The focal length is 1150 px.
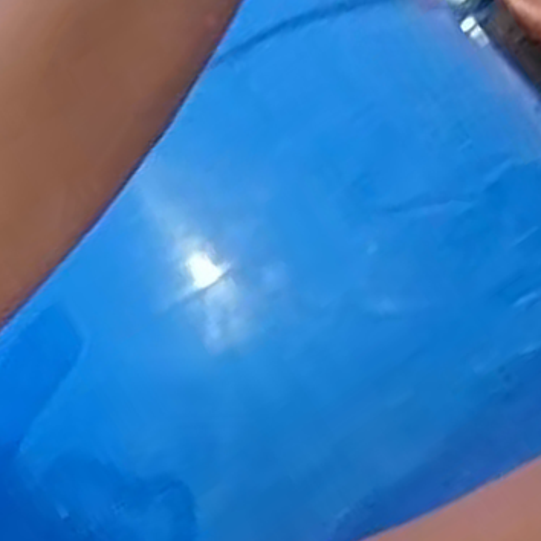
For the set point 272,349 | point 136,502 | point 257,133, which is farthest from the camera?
point 257,133

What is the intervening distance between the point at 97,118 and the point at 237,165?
25.2 centimetres

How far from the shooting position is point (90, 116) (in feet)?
1.32

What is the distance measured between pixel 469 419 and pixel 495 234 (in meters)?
0.13

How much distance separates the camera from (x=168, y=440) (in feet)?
1.87

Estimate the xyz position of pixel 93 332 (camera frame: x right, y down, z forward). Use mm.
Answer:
(-88, 31, 576)

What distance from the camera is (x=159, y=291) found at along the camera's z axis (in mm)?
601

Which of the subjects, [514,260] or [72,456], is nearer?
[72,456]

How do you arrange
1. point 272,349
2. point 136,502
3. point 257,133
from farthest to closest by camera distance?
point 257,133 → point 272,349 → point 136,502

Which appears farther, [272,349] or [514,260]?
[514,260]

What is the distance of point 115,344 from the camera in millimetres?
579

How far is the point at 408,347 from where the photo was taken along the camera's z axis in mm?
638

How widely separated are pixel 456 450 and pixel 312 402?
8.2 centimetres

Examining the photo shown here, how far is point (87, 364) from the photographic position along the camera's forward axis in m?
0.57

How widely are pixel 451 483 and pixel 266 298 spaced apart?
0.14 meters

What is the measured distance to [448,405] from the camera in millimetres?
627

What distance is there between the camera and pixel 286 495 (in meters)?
0.57

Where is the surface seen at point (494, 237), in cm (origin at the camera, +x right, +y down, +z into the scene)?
(13.6, -2.0, 70.4)

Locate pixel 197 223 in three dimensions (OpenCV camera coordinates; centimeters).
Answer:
(-3.9, -2.4, 62.5)

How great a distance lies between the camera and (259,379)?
604mm

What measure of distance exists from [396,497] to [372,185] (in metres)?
0.19

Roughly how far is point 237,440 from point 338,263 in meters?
0.12
